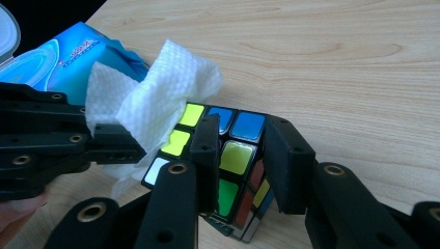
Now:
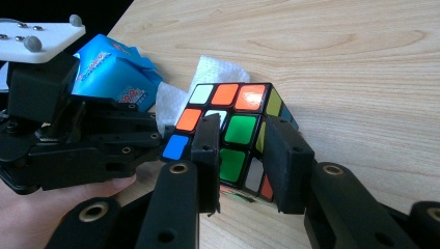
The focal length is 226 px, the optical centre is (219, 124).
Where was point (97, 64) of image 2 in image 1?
[82, 51]
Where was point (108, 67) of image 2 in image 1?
[95, 56]
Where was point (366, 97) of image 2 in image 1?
[355, 98]
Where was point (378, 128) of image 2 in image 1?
[367, 125]
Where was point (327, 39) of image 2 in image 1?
[317, 46]
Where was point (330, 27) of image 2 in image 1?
[319, 36]
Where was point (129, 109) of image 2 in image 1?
moved
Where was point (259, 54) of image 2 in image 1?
[252, 56]
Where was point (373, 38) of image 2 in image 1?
[358, 48]
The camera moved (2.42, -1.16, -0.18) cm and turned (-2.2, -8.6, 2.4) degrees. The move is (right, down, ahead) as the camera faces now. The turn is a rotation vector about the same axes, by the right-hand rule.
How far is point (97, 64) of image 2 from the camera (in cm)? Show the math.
Same point in image 1: (82, 51)
Lens distortion: small
Corrected for the turn = (82, 51) rotated by (2.2, 8.6, -2.4) degrees = (121, 52)
Disparity in x = 121 - 97 = 24 px
Pixels from centre = 121 - 219 = -98 px
Depth = (focal length * move right - pixels from centre * move ahead) / disparity = (226 * 2.42 - (-98) * (-0.18)) / 24 = (546.92 - 17.64) / 24 = 529.28 / 24 = 22.1 cm
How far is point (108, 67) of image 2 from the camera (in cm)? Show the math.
Same point in image 1: (95, 56)
Lens distortion: small
Corrected for the turn = (95, 56) rotated by (2.2, 8.6, -2.4) degrees = (132, 56)
Disparity in x = 132 - 108 = 24 px
Pixels from centre = 132 - 219 = -87 px
Depth = (focal length * move right - pixels from centre * move ahead) / disparity = (226 * 2.42 - (-87) * (-0.18)) / 24 = (546.92 - 15.66) / 24 = 531.26 / 24 = 22.1 cm
